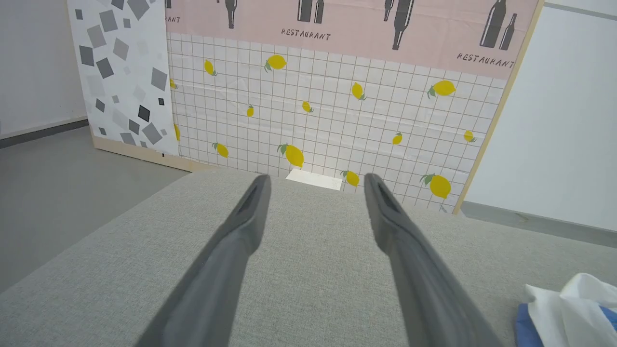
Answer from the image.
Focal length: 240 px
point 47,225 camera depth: 0.819 m
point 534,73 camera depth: 0.873 m
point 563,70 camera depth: 0.845 m
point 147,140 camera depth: 1.213 m
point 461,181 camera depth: 0.911 m
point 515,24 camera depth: 0.697 m
